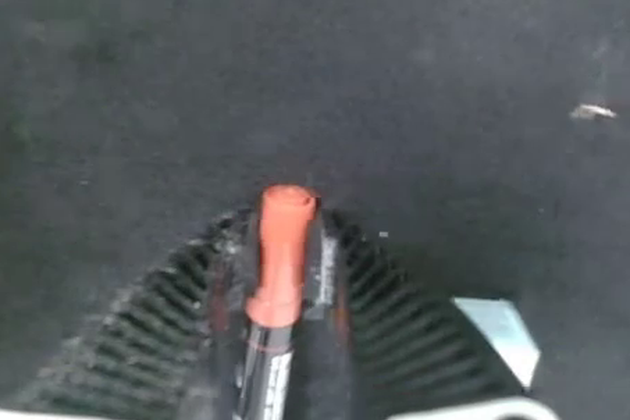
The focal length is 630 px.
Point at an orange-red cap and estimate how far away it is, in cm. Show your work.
Pixel: (278, 259)
Edge pixels: (271, 328), (291, 185)
Size in pixels = √((291 − 271)² + (328 − 185)²) = 144 px
Actual size ≈ 2.9 cm
Depth = focal length × actual size ÷ size in pixels = 630 × 2.9 ÷ 144 = 12.7 cm
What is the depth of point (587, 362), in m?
0.134
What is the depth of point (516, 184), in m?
0.119
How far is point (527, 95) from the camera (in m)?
0.113
